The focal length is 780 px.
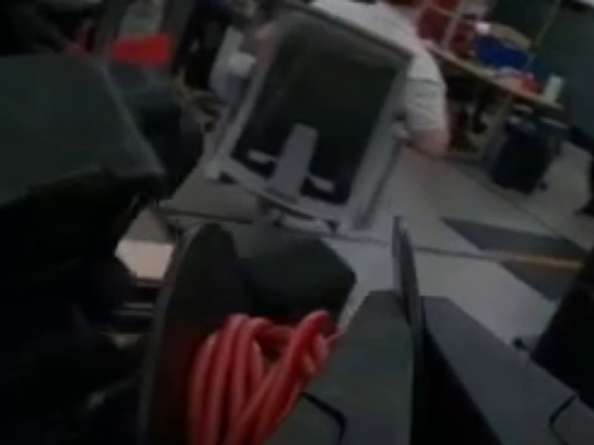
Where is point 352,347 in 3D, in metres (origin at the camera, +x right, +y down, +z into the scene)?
(0.006, 0.014, 0.086)

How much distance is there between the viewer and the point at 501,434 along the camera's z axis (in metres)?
0.067

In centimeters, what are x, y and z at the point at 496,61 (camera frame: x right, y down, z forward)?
(152.0, -122.4, 582.9)

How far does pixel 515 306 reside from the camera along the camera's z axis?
12.342ft

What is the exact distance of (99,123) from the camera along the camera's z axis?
166mm

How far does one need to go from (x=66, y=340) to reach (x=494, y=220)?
503.3 cm

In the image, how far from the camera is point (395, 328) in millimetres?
91

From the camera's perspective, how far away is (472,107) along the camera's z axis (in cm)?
592.5

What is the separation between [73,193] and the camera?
0.518ft

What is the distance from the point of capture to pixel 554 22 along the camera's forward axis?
5682 mm

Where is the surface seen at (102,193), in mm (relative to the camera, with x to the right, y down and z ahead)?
(-40, -6, 162)

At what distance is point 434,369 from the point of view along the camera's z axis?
8.6cm

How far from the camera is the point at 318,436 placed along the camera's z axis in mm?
66
